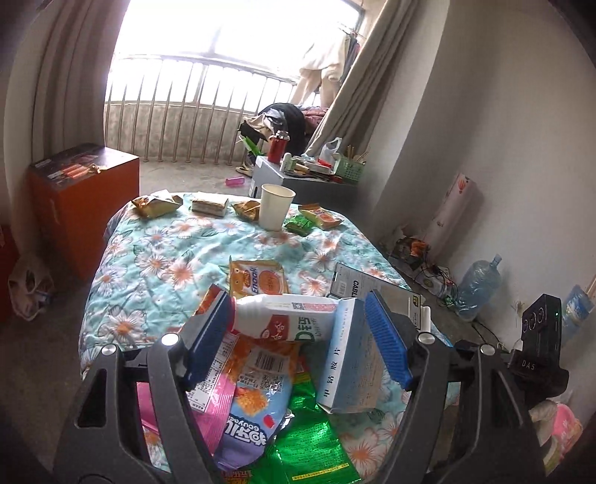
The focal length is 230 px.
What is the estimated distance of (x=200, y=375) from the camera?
2.57 inches

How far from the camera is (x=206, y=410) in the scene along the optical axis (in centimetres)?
14.1

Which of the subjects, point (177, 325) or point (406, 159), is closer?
point (177, 325)

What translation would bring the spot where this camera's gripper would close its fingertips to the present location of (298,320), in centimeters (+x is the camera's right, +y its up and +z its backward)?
(-0.1, -6.1, -11.9)

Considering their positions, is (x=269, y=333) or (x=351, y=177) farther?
(x=351, y=177)

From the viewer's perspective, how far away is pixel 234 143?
2.185m

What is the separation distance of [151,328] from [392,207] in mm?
1634

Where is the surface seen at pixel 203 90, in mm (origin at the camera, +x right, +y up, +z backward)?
(-895, 1375, -1691)

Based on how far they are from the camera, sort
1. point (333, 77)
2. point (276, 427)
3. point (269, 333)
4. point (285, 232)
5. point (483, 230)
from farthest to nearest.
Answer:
point (333, 77), point (483, 230), point (285, 232), point (269, 333), point (276, 427)

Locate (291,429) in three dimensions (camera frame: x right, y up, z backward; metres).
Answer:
(-0.008, -0.200, -0.175)

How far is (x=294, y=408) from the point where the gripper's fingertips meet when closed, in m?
0.165

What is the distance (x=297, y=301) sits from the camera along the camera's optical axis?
0.885ft

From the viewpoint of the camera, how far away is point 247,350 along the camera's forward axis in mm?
241

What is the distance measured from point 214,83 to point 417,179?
1973 mm

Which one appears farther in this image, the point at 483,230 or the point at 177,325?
the point at 483,230

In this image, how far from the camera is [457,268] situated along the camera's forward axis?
1.494 m

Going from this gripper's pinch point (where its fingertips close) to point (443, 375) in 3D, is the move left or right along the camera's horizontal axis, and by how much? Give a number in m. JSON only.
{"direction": "right", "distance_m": 0.047}

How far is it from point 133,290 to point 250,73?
2276 millimetres

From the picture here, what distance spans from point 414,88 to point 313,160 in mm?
847

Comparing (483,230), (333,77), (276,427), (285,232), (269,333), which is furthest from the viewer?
(333,77)

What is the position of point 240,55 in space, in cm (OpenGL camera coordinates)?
(-59.9, 182.7, -171.6)

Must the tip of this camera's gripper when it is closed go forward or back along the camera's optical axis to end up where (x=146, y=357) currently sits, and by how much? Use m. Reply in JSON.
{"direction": "back", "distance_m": 0.074}

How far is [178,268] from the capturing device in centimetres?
31.6

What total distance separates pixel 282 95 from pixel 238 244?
2.236 meters

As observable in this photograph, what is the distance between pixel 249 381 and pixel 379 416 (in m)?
0.176

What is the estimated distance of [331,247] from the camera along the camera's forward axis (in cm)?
49.9

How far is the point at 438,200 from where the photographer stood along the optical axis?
5.345 feet
